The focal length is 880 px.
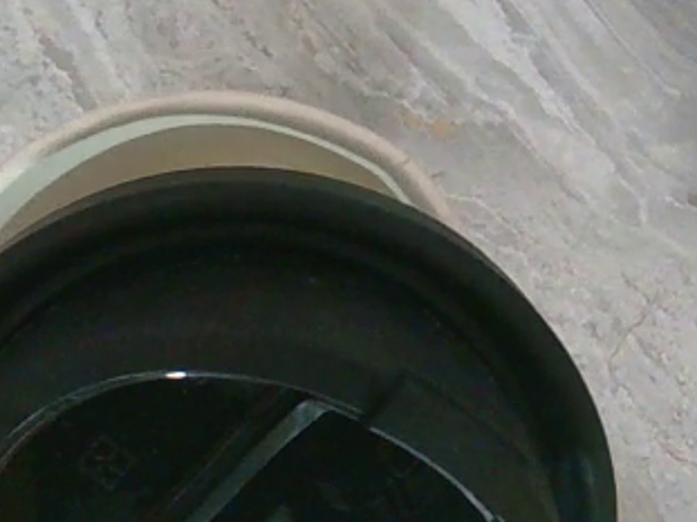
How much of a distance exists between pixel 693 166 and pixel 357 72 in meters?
0.087

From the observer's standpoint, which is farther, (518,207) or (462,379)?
(518,207)

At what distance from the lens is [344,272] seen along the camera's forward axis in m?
0.092

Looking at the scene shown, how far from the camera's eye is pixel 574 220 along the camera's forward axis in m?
0.234

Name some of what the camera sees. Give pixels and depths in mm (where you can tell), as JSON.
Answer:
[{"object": "black lid", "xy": [234, 482], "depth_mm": 84}, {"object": "paper cup", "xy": [180, 133]}]

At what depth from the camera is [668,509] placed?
0.248 meters

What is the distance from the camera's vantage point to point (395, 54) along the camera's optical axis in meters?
0.225

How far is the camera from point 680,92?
9.03 inches

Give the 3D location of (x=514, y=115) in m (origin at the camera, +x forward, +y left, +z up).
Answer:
(0.229, -0.041, 0.037)

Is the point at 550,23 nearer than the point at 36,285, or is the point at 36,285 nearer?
the point at 36,285

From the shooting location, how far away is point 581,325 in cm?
23.9

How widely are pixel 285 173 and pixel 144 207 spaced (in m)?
0.016

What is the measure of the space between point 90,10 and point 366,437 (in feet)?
0.566

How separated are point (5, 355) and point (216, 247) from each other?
0.080 ft

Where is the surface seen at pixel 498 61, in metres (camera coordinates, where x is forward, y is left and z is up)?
(0.226, -0.037, 0.050)

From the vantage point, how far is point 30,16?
219mm

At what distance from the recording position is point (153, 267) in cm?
8.9

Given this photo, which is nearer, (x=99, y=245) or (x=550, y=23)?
(x=99, y=245)
